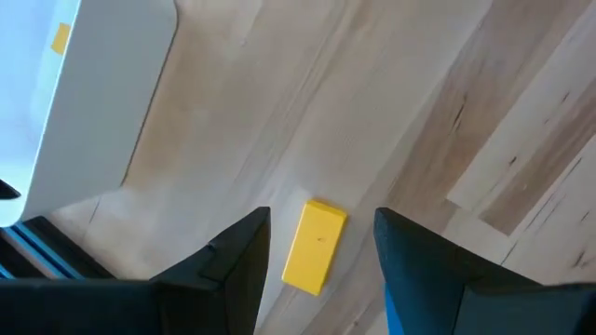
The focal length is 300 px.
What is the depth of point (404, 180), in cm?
20.2
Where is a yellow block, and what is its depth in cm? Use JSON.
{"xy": [323, 218], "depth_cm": 20.5}
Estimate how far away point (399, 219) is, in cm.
9.5
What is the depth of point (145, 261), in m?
0.268
